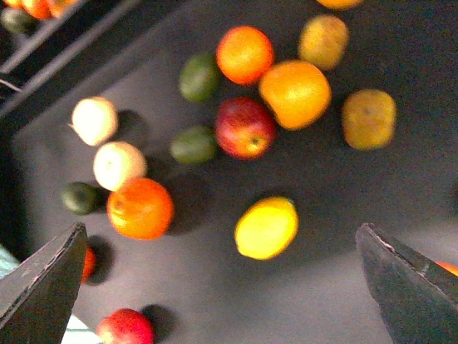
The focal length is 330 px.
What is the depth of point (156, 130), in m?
0.601
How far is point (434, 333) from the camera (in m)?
0.072
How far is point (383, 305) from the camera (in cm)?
8.8
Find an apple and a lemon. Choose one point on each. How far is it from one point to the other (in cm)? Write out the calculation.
Apple: at (244, 124), depth: about 42.5 cm
Lemon: at (267, 228), depth: about 39.1 cm
Difference across the image: about 12.8 cm
Depth difference = 42.5 - 39.1 = 3.4 cm
Total distance = sqrt(difference across the image^2 + depth difference^2) = sqrt(12.8^2 + 3.4^2) = 13.2 cm
